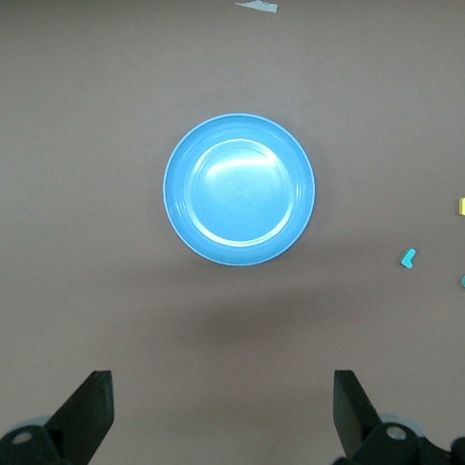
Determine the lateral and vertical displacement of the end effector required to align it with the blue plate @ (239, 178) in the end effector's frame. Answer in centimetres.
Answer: left by 0.1 cm, up by 10.9 cm
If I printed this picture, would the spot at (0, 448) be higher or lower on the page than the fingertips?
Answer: lower
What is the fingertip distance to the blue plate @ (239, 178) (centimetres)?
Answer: 36.6 cm
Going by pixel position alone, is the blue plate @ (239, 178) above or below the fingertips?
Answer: above
